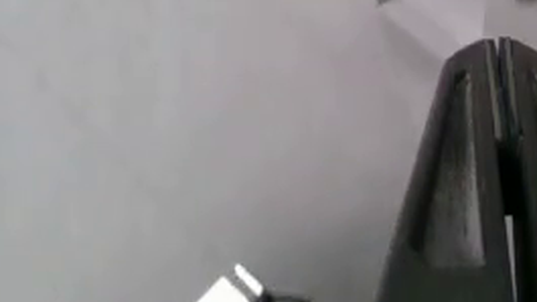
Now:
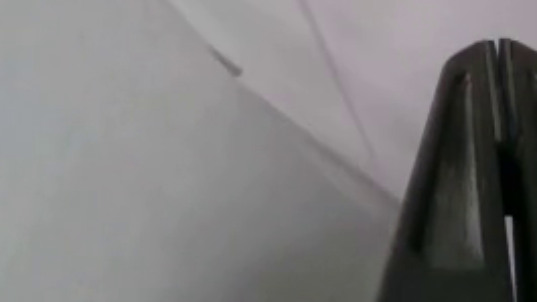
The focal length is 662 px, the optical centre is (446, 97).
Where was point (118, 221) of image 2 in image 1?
[277, 125]
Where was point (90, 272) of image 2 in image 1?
[250, 166]
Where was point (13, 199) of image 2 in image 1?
[188, 99]
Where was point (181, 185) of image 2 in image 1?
[334, 99]
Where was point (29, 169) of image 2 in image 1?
[204, 74]
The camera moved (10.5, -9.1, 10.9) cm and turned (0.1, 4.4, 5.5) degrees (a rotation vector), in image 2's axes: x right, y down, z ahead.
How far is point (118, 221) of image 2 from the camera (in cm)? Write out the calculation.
Same point in image 1: (277, 125)
Lens distortion: small
Without the rotation = (277, 125) rotated by (-0.1, -4.4, -5.5) degrees = (225, 146)
Shift in x = 225 − 118 = 107 px
Pixels from centre = 225 − 446 = -221 px
Depth = (focal length × move right − pixels from centre × move ahead) / shift = (662 × 10.5 − (-221) × 10.9) / 107 = (6951 − (-2408.9)) / 107 = 9359.9 / 107 = 87.5 cm
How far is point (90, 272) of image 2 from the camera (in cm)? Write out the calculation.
Same point in image 1: (250, 166)
Lens distortion: small
Without the rotation = (250, 166) rotated by (-0.1, -4.4, -5.5) degrees = (201, 190)
Shift in x = 201 − 90 = 111 px
Pixels from centre = 201 − 446 = -245 px
Depth = (focal length × move right − pixels from centre × move ahead) / shift = (662 × 10.5 − (-245) × 10.9) / 111 = (6951 − (-2670.5)) / 111 = 9621.5 / 111 = 86.7 cm
